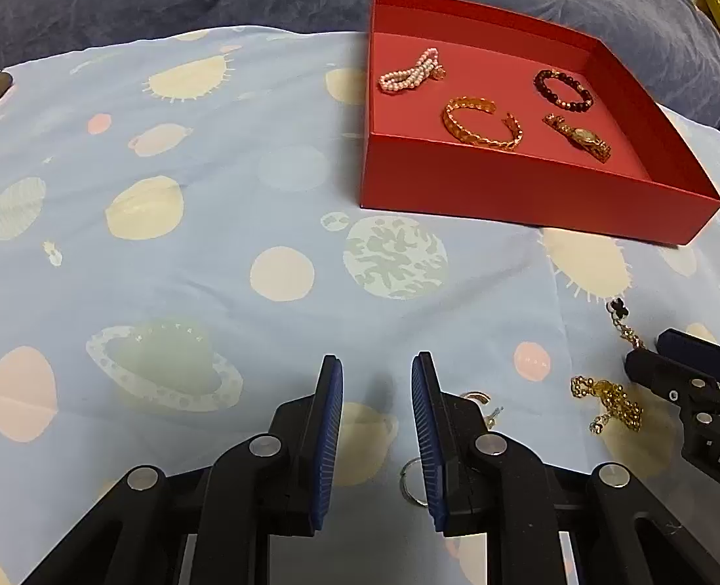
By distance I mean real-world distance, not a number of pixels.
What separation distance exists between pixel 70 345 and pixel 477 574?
0.20 meters

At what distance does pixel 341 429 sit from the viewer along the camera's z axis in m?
0.15

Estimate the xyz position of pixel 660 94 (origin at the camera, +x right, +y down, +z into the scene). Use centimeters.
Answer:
(73.6, -47.9, 70.8)

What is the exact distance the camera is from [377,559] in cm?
12.5

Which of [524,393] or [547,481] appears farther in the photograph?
[524,393]

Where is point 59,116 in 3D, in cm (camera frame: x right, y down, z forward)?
(-23.8, -13.2, 23.1)

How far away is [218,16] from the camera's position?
609 millimetres

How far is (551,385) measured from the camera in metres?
0.17

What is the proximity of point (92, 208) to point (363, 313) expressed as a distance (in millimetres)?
163

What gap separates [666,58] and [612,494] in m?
1.09

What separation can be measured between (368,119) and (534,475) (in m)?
0.16

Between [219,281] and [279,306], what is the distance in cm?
3.1

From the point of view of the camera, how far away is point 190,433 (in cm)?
14.1

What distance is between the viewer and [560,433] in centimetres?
15.7

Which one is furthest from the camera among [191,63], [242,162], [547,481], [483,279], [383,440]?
[191,63]

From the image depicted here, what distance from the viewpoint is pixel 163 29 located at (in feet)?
2.00

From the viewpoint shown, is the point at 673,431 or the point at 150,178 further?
the point at 150,178

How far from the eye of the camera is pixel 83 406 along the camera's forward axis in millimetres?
138

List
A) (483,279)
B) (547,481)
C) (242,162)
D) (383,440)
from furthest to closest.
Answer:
(242,162) > (483,279) > (383,440) > (547,481)

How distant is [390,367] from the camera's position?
6.54 inches

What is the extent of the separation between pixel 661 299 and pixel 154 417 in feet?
0.92

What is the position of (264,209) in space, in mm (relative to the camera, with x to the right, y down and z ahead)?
(-50, -42, 203)
